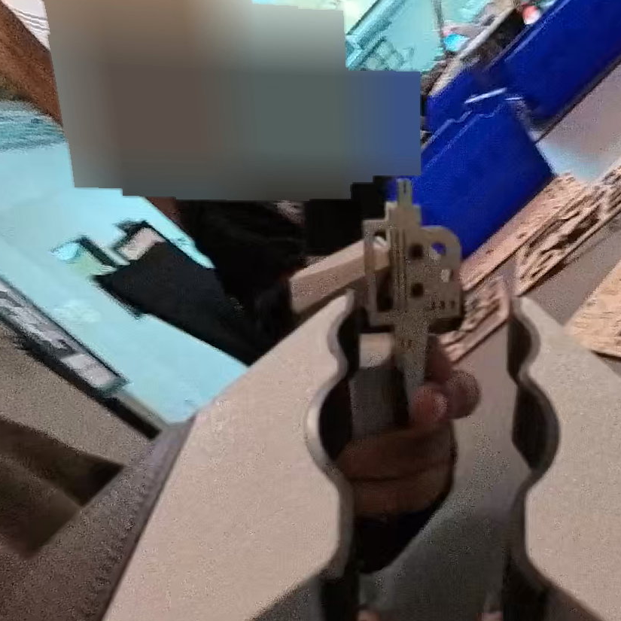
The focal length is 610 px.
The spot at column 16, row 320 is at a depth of 101.2 cm.
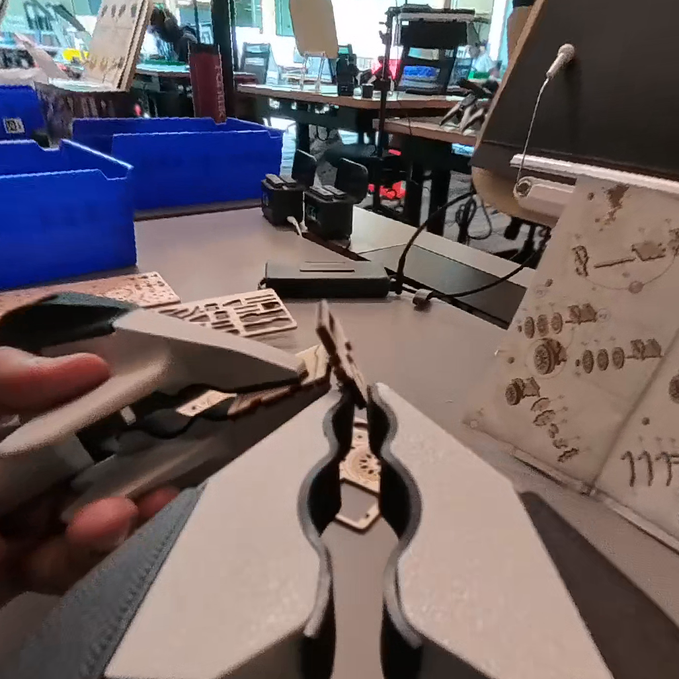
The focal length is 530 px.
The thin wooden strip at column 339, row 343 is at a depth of 13.6 cm.
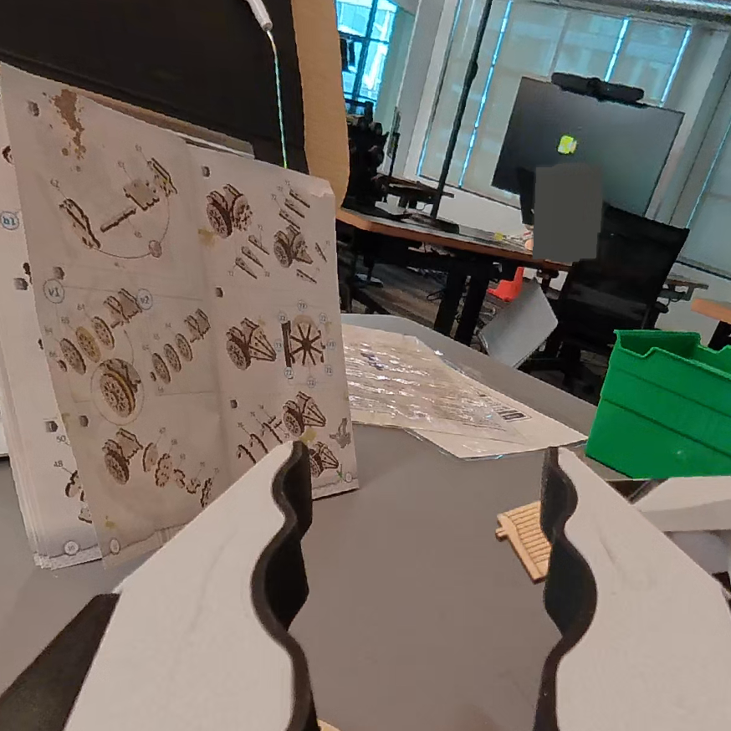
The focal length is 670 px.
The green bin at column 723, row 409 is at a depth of 45.9 cm.
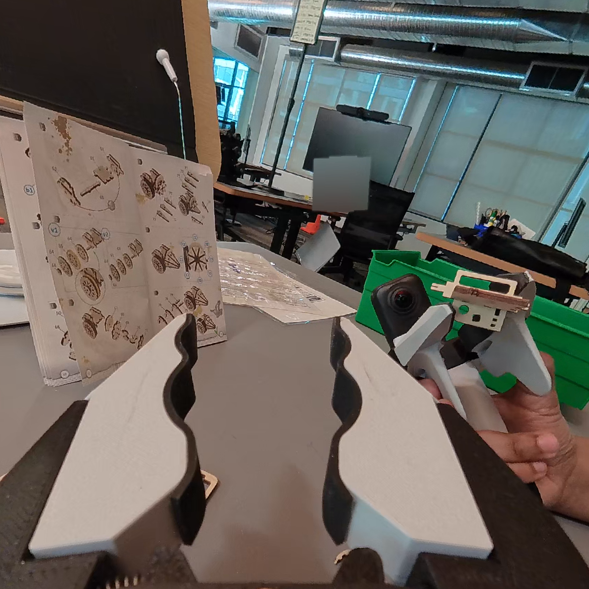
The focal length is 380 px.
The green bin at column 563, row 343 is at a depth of 42.7 cm.
